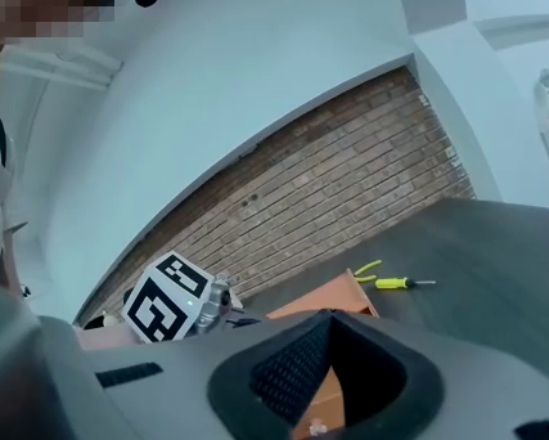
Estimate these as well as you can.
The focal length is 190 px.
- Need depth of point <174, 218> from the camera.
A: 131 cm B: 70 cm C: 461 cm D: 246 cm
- A
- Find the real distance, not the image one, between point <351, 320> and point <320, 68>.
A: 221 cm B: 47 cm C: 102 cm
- C
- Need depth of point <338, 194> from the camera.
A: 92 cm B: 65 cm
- A
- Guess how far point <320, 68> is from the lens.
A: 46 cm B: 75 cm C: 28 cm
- B
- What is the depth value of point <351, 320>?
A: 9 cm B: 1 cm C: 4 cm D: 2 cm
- A
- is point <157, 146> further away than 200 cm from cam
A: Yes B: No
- B
